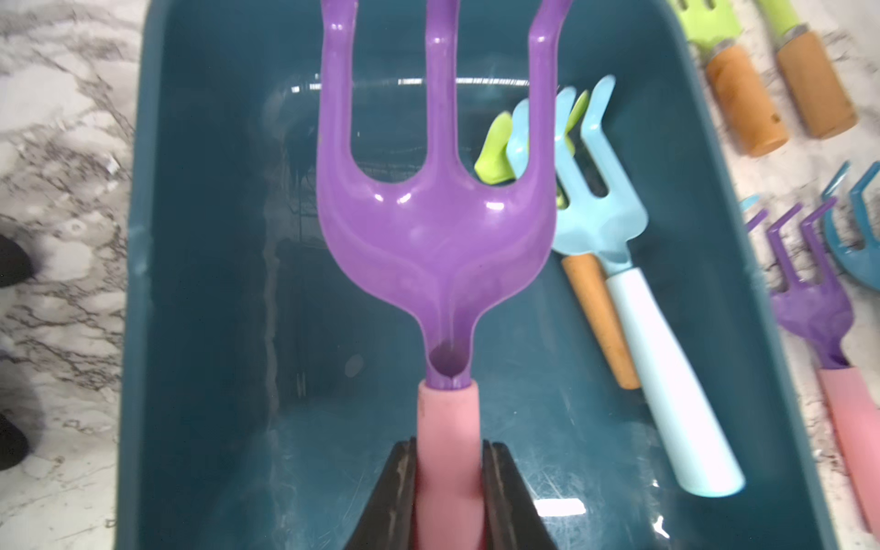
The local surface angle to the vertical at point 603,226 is 79°.
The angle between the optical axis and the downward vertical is 14°.
